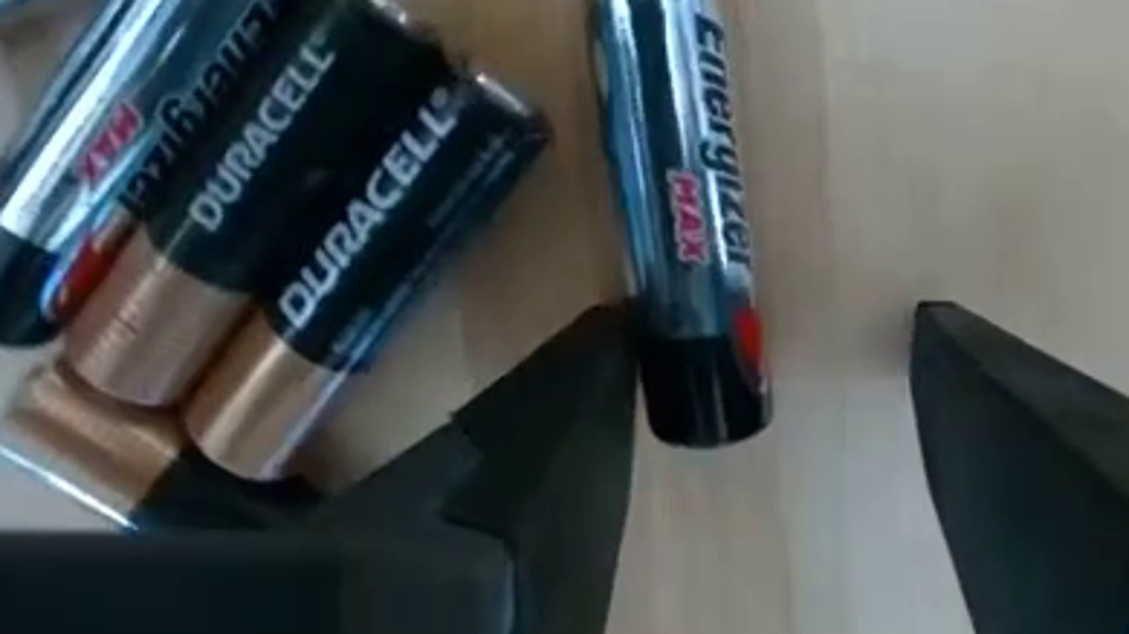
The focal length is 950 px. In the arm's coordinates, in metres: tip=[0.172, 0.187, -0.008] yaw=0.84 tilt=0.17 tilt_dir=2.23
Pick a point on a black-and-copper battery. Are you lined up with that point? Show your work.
Black-and-copper battery: at (424, 189)
Spot straight below the gripper: (768, 351)
Error right in the picture ≈ -0.036 m
Error up in the picture ≈ 0.022 m
Picture right, in the arm's axes = (cos(yaw), sin(yaw)) = (cos(0.84), sin(0.84)) = (0.667, 0.745)
Picture up, in the arm's axes = (-sin(yaw), cos(yaw)) = (-0.745, 0.667)
Move = error right * picture right + error up * picture up = -0.036 * (0.667, 0.745) + 0.022 * (-0.745, 0.667) = (-0.040, -0.012) m
New position = tip + move = (0.172, 0.187) + (-0.040, -0.012) = (0.132, 0.175) m
Length of the move = sqrt((-0.040)^2 + (-0.012)^2) = 0.042 m
Lined up (within 0.02 m)? 0.042 >= 0.02, so no
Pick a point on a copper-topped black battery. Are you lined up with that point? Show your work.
Copper-topped black battery: at (108, 453)
Spot straight below the gripper: (768, 351)
Error right in the picture ≈ -0.069 m
Error up in the picture ≈ -0.005 m
Picture right, in the arm's axes = (cos(yaw), sin(yaw)) = (cos(0.84), sin(0.84)) = (0.667, 0.745)
Picture up, in the arm's axes = (-sin(yaw), cos(yaw)) = (-0.745, 0.667)
Move = error right * picture right + error up * picture up = -0.069 * (0.667, 0.745) + (-0.005) * (-0.745, 0.667) = (-0.042, -0.055) m
New position = tip + move = (0.172, 0.187) + (-0.042, -0.055) = (0.130, 0.132) m
Length of the move = sqrt((-0.042)^2 + (-0.055)^2) = 0.069 m
Lined up (within 0.02 m)? 0.069 >= 0.02, so no
